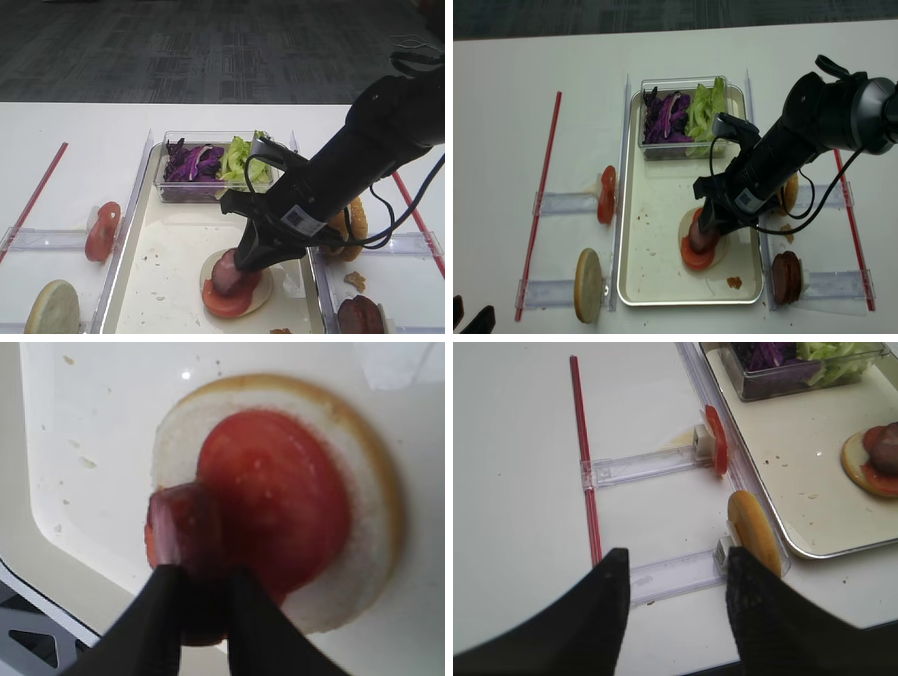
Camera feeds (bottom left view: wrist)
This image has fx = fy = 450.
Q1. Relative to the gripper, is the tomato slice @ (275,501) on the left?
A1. no

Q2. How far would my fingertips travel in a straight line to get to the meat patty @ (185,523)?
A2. about 2.2 cm

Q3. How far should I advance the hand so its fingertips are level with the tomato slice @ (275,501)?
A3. about 2.3 cm

